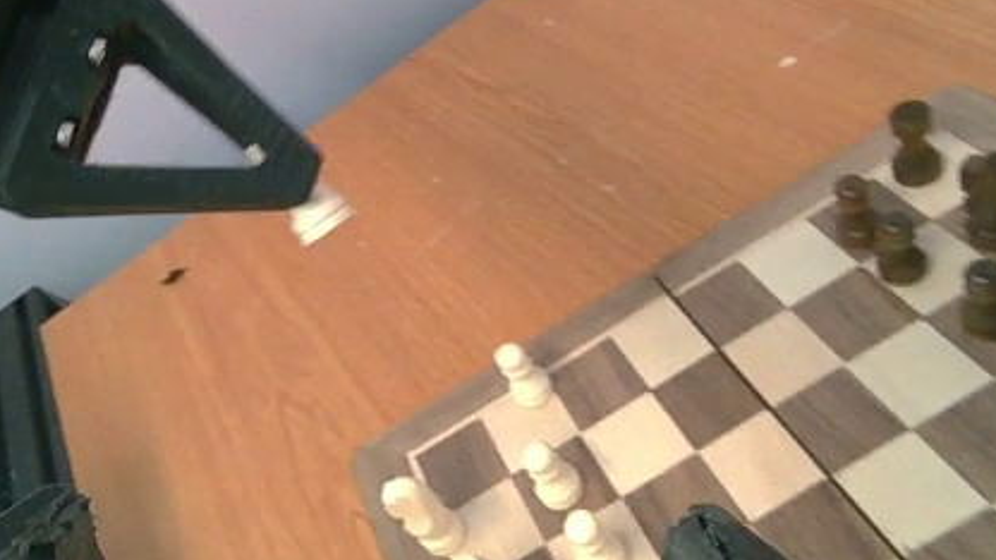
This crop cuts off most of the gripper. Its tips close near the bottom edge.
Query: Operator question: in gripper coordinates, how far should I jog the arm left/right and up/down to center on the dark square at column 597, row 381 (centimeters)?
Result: 7.9 centimeters right; 14.6 centimeters down.
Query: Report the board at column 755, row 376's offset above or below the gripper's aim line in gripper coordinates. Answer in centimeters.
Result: 12.6 centimeters down.
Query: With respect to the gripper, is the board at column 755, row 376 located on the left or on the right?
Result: Right.
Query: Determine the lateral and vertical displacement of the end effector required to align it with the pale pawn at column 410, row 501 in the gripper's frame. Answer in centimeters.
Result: 0.8 centimeters right; 15.8 centimeters down.
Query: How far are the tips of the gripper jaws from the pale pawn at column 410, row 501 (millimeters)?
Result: About 229 millimeters.
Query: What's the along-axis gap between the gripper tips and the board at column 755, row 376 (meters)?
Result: About 0.192 meters.
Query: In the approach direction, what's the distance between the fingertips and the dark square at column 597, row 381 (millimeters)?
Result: About 215 millimeters.
